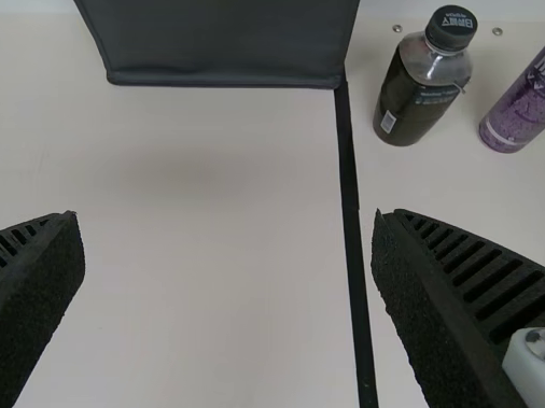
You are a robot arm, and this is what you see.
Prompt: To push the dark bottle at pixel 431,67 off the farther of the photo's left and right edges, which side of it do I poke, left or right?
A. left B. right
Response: B.

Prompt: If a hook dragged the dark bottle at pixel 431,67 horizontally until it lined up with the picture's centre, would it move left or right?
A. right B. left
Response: B.

